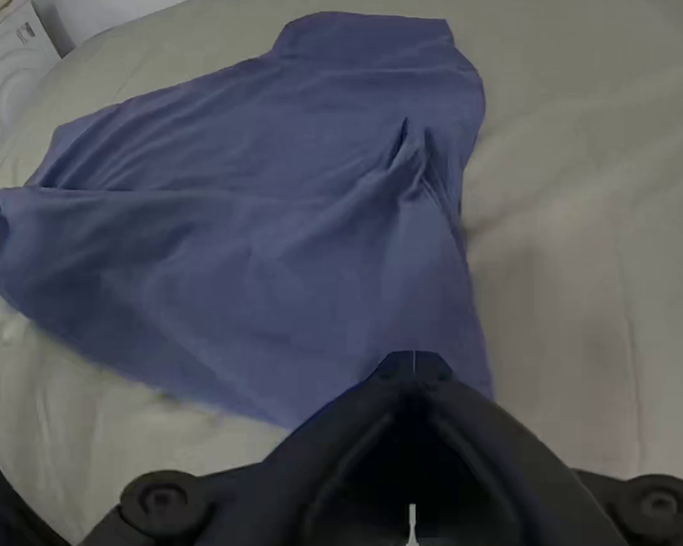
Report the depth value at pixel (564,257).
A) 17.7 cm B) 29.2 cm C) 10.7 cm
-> A
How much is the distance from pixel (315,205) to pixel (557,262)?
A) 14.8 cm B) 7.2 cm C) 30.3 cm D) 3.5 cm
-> A
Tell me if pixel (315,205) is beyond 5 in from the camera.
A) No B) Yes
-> B
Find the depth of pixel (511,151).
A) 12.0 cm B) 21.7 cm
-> B
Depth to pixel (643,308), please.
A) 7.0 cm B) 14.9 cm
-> B
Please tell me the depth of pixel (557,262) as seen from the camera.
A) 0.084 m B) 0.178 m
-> B
